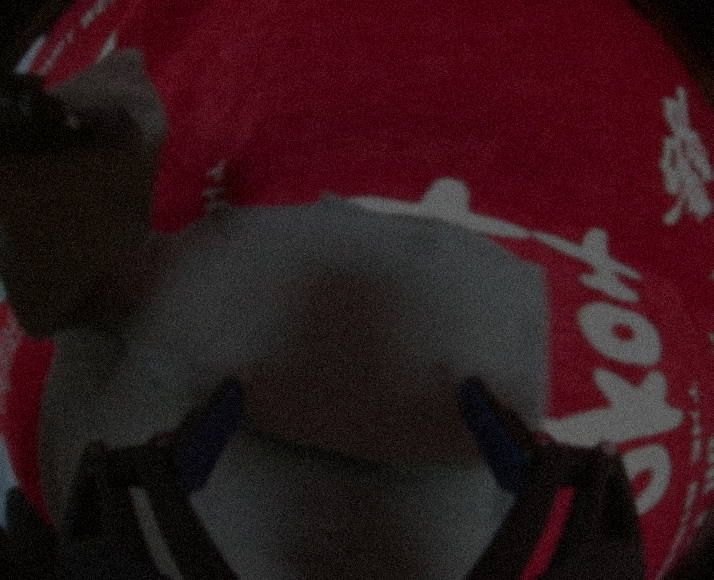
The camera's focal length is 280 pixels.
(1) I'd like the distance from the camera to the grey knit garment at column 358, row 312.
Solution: approx. 16.4 centimeters
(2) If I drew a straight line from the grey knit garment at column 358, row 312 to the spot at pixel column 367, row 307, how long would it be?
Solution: approx. 0.6 centimeters
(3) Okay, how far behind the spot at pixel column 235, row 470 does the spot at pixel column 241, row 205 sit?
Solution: approx. 16.6 centimeters
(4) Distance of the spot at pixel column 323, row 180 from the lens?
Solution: approx. 24.8 centimeters
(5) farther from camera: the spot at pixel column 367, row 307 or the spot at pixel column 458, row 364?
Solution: the spot at pixel column 367, row 307
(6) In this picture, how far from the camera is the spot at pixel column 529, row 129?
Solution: approx. 16.1 centimeters
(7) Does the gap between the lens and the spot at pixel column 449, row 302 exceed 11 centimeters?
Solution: yes
